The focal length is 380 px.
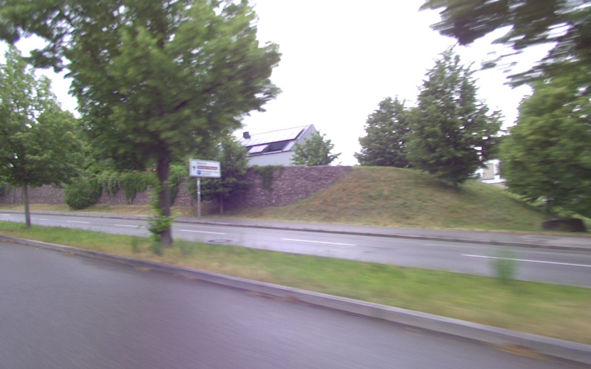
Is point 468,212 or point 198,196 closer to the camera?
point 468,212

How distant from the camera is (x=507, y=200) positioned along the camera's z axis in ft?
86.0

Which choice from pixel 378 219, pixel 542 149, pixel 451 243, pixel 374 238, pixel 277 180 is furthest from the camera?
pixel 277 180

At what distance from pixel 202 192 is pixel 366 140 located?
14.4 m

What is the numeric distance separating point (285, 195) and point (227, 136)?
55.2 feet

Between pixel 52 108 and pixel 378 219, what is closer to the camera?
pixel 52 108

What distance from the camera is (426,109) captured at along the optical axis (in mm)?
23702

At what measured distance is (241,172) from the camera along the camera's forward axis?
1033 inches

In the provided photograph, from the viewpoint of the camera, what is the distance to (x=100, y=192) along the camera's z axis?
39418mm

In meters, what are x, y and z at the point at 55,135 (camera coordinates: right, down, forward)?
(-10.25, -2.05, 15.77)

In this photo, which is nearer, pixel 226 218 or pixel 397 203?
pixel 397 203

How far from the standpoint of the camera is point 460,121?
71.5 ft

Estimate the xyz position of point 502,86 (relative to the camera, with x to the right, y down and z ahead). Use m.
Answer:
(2.72, -1.26, 5.13)

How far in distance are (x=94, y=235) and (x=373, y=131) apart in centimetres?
2361

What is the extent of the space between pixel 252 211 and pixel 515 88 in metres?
22.3

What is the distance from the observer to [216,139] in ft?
26.6

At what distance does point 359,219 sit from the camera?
20.8 metres

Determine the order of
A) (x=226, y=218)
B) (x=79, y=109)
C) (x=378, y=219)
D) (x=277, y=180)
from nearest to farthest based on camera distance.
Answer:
(x=79, y=109) → (x=378, y=219) → (x=226, y=218) → (x=277, y=180)

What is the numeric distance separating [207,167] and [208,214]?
18.1 feet

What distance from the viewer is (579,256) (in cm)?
979

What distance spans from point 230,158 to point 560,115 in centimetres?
1907

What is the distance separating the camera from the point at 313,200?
24.0 meters

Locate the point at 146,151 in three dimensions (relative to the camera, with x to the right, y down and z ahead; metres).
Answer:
(-3.70, -0.79, 9.25)
